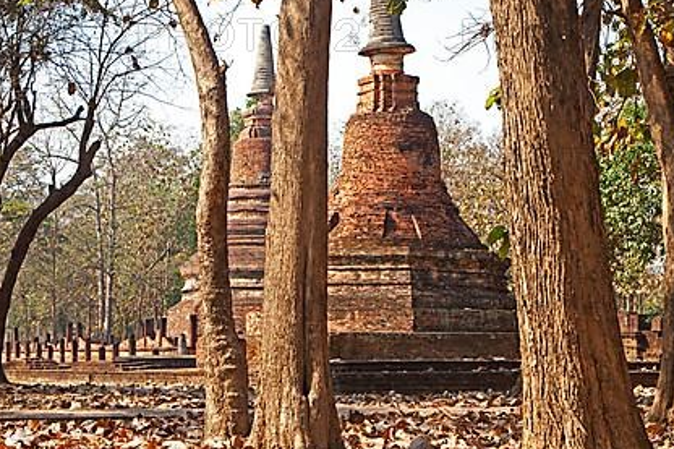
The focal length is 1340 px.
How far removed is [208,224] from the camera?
27.7 feet

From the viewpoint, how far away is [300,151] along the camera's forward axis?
24.1ft

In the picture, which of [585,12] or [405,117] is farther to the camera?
[405,117]

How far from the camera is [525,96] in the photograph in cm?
535

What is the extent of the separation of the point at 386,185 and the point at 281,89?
67.4ft

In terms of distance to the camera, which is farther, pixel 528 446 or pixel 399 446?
pixel 399 446

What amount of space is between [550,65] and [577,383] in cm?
126

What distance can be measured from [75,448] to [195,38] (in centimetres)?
273

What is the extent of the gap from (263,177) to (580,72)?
34549 mm

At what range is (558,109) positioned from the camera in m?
5.32

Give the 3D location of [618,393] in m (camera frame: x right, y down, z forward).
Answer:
(1.09, 0.65, 5.23)

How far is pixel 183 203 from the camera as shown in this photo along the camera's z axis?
185 feet

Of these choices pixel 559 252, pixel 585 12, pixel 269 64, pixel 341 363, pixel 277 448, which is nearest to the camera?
pixel 559 252

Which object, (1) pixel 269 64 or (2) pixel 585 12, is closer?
(2) pixel 585 12

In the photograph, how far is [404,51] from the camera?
29094 millimetres

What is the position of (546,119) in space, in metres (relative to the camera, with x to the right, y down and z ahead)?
(0.83, -0.42, 5.31)

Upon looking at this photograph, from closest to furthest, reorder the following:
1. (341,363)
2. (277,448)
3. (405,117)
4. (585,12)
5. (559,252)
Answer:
(559,252) < (277,448) < (585,12) < (341,363) < (405,117)

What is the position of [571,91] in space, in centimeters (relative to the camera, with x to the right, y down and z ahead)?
(93, -53, 535)

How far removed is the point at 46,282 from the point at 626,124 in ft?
159

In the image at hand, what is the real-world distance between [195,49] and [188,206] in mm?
48646

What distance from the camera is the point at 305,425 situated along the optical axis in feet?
23.8

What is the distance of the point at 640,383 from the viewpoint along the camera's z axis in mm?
20002

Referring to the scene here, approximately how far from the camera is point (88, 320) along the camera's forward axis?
61330 millimetres
